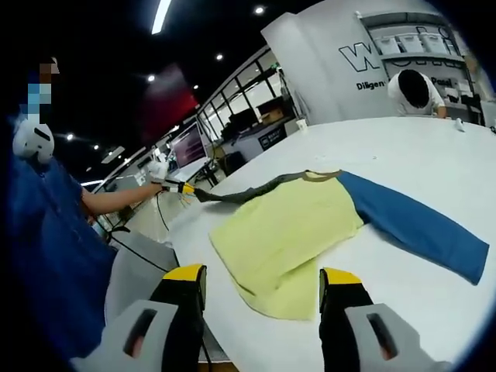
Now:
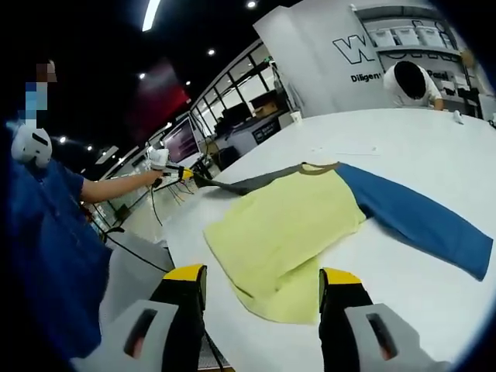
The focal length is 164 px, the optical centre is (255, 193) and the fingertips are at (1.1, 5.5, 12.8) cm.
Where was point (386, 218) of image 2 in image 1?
[383, 224]
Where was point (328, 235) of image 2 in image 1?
[327, 239]
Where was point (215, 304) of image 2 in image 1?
[215, 304]
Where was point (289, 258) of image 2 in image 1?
[289, 259]
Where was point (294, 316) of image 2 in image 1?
[292, 313]
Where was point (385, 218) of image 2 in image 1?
[382, 224]
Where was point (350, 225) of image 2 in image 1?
[348, 229]
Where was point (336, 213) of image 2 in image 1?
[335, 218]
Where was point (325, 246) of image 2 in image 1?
[323, 248]
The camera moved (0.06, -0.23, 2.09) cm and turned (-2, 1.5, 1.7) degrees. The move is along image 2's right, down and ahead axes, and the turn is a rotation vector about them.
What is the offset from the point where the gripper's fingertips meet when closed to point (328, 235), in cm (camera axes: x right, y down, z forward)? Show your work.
Match in image 1: (327, 239)
Lens distortion: small
Without the rotation = (327, 239) rotated by (2, -1.5, -1.7) degrees = (323, 230)
Parallax in x = 323 - 328 = -5 px, too small to triangulate
Depth: about 24.9 cm
Right of the camera: about 12.3 cm
Down from the camera: about 7.1 cm
Offset = (right, down, depth) - fingertips = (12.3, 7.1, 24.9) - (1.1, 5.5, 12.8) = (11.2, 1.6, 12.1) cm
Is that point where the fingertips would close? no
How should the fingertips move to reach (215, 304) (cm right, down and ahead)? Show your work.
Match in image 1: (215, 304)
Lens distortion: too large to triangulate
Depth: about 23.8 cm
Right of the camera: about -7.1 cm
Down from the camera: about 19.8 cm
Offset = (right, down, depth) - fingertips = (-7.1, 19.8, 23.8) - (1.1, 5.5, 12.8) = (-8.2, 14.3, 11.0) cm
Is that point where the fingertips would close? no
